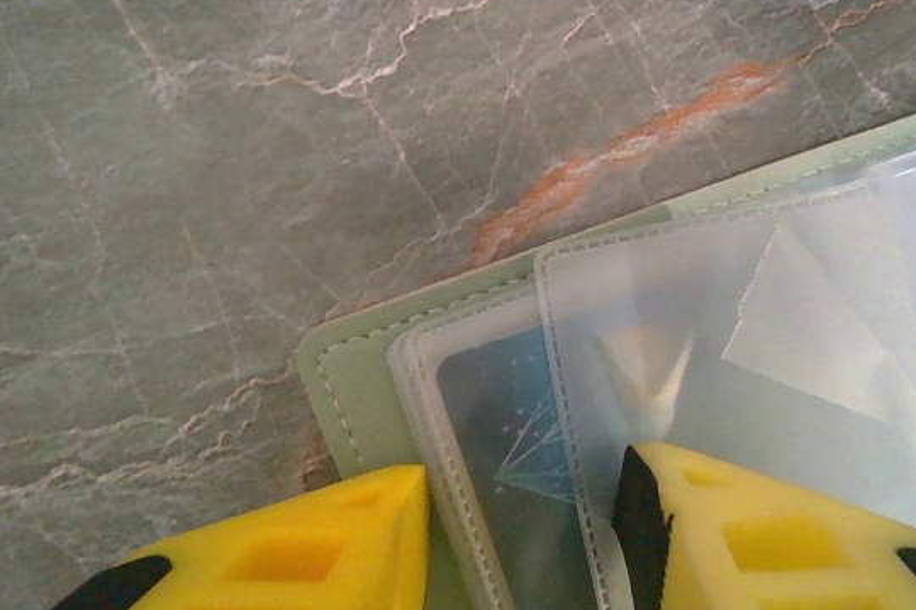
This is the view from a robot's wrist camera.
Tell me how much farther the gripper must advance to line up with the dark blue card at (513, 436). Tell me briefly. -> 0.5 cm along the approach axis.
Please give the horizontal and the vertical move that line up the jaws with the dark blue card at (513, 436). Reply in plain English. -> 0.2 cm to the left and 0.3 cm up in the tool frame.
